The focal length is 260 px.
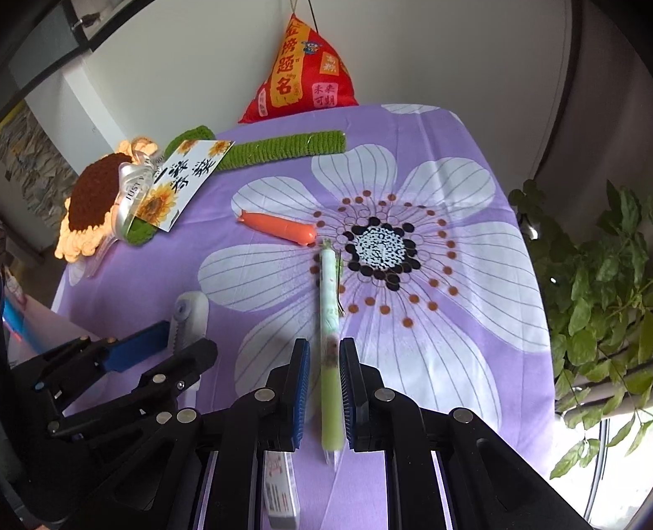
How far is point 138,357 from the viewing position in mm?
121

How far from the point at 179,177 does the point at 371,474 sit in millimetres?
284

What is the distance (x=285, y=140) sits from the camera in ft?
0.714

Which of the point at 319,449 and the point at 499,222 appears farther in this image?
the point at 499,222

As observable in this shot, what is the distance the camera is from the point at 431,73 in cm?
36.3

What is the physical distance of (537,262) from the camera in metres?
0.324

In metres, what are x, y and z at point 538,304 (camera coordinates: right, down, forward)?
(0.135, 0.023, 0.121)

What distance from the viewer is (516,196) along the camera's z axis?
348mm

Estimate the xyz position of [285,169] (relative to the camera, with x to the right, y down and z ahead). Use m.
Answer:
(-0.038, -0.089, 0.226)

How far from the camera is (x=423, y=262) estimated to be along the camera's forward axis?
152mm

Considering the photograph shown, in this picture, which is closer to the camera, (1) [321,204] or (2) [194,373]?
(2) [194,373]

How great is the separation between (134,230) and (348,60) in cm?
44.7

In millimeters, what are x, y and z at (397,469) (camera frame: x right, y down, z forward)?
(17, 48, 45)

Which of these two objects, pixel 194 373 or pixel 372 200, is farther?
pixel 372 200

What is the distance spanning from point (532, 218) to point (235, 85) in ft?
2.063

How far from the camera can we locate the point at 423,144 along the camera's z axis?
0.695 ft

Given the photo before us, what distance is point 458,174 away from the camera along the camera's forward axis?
184 millimetres

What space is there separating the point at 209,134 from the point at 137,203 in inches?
5.67

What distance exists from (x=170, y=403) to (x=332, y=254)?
123 mm

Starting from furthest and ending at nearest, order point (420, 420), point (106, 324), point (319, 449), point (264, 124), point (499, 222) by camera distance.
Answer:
1. point (264, 124)
2. point (106, 324)
3. point (499, 222)
4. point (319, 449)
5. point (420, 420)

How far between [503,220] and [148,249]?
314mm

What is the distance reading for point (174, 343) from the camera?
0.458 feet

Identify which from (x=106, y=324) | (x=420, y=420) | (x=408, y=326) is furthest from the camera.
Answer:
(x=106, y=324)
